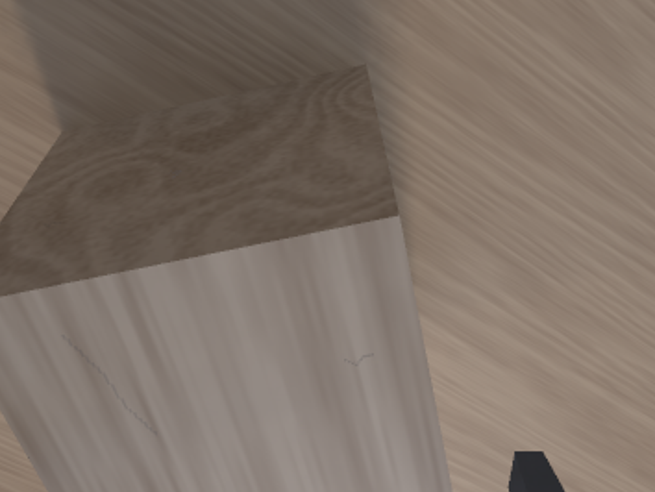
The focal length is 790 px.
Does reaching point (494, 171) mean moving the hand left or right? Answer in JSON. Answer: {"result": "right"}
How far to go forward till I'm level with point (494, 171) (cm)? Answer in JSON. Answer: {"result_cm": 6}
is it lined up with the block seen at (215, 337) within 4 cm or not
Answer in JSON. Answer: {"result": true}
